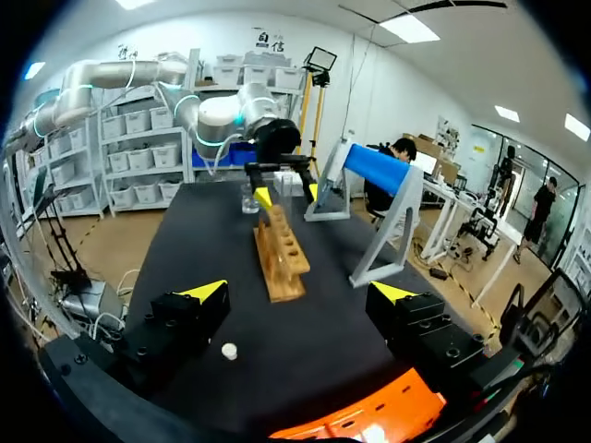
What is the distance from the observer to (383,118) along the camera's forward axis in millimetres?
2717

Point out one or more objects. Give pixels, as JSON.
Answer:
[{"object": "small clear beaker", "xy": [247, 197]}]

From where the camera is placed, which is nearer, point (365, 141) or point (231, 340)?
point (231, 340)

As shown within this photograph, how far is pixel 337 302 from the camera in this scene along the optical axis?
1.170 feet

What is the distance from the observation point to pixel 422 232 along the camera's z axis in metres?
2.256

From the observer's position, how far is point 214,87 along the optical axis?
1.435 metres

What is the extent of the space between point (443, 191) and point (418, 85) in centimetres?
265.0

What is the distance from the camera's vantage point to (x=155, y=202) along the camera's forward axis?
1807 millimetres

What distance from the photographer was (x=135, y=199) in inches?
67.22

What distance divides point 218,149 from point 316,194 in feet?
0.957

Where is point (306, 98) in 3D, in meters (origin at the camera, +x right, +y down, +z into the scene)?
(0.066, -1.159, 1.681)

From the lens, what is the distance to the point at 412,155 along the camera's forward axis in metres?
1.501

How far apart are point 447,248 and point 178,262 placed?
250.7cm

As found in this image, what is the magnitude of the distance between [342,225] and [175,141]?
6.771ft

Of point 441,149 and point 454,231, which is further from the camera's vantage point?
point 441,149

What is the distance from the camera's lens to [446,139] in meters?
3.333

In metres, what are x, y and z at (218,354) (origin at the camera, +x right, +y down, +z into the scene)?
(-0.126, 0.218, 0.227)

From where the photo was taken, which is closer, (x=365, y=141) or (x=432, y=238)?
(x=432, y=238)
